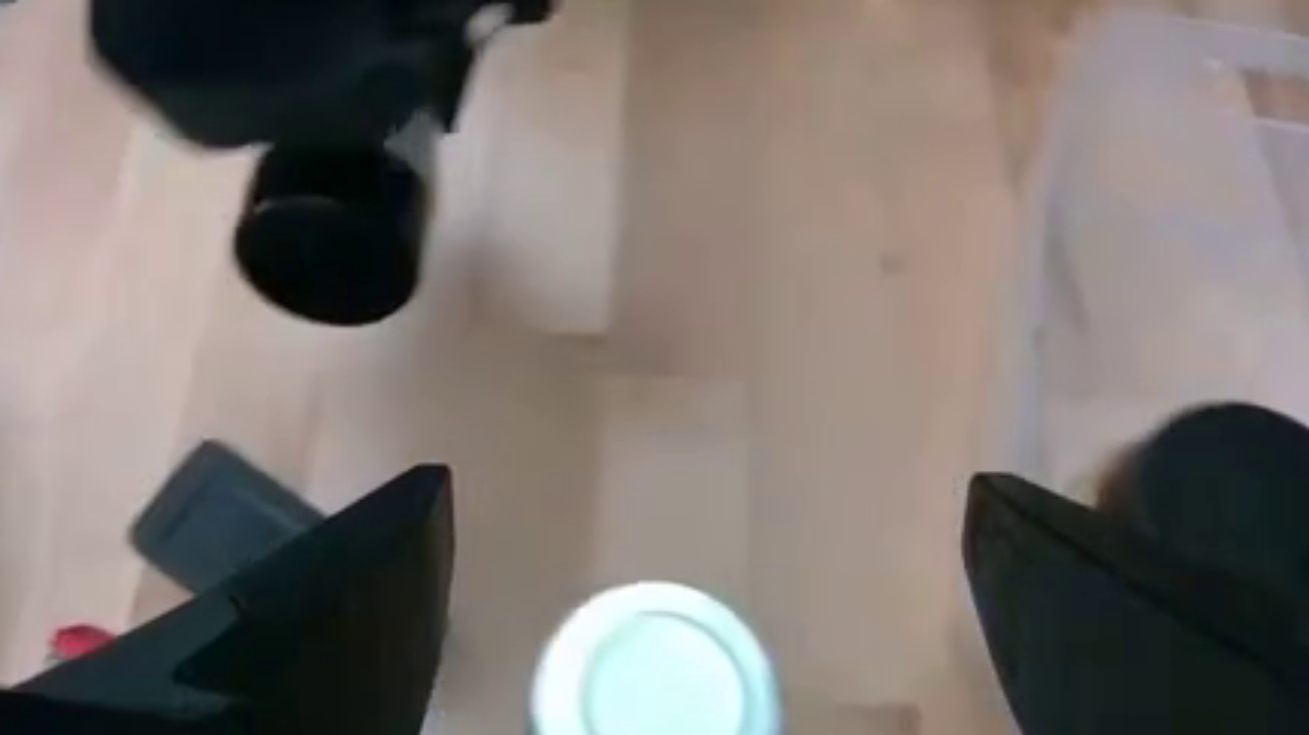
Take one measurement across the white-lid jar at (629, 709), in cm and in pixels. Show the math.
Physical span: about 4.6 cm
Edge pixels: (530, 709), (781, 709)
Apparent span = 781 - 530 = 251 px
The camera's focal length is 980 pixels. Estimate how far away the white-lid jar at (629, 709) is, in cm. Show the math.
Depth = focal length * physical span / apparent span = 980 * 4.6 / 251 = 18.0 cm
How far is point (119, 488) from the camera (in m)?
0.315
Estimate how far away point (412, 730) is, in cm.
9.2
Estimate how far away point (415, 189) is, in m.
0.238
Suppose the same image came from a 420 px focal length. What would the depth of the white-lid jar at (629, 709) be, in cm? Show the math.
Depth = focal length * physical span / apparent span = 420 * 4.6 / 251 = 7.7 cm
